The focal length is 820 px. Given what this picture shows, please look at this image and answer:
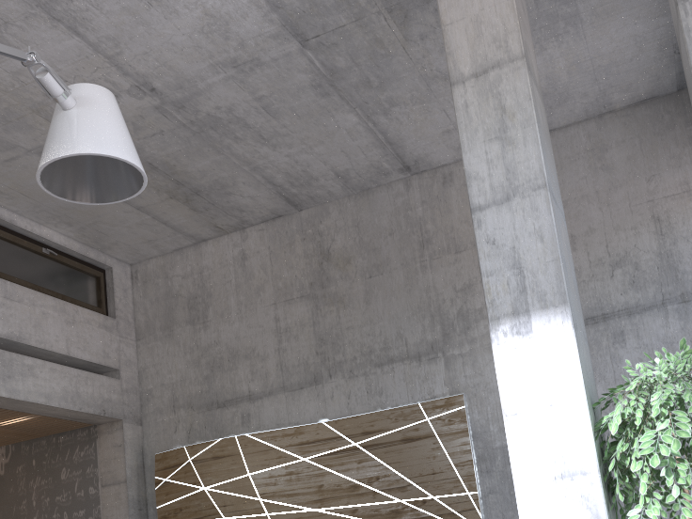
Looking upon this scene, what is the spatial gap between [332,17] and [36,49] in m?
2.07

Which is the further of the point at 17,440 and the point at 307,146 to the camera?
the point at 17,440

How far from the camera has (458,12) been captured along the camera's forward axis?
15.6 ft

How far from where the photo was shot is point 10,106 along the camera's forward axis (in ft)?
22.0

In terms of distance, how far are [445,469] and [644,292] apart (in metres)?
2.35

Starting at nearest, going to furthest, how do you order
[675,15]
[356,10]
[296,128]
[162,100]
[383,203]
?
1. [675,15]
2. [356,10]
3. [162,100]
4. [296,128]
5. [383,203]

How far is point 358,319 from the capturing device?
8.28m

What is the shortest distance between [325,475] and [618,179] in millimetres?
3839

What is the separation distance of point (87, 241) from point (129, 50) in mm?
3262

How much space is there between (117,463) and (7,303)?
2052mm

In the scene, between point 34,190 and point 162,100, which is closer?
point 162,100

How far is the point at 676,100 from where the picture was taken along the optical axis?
25.0 ft

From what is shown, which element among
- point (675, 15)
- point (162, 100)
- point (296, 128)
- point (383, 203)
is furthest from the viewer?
point (383, 203)

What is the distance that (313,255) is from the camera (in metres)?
8.72

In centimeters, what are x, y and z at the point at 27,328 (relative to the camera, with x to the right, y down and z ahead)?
(-302, 66, 789)

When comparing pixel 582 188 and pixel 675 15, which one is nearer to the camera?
pixel 675 15

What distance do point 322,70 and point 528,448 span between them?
386 centimetres

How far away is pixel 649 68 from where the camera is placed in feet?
23.8

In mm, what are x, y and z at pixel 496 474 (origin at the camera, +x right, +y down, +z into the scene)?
(1367, 1920, 7231)

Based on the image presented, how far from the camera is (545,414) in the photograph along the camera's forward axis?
12.7 ft

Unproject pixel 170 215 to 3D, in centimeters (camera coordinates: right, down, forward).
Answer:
(-179, -43, 870)

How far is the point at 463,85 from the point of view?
4613 mm

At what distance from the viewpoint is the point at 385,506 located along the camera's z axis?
7.52 metres
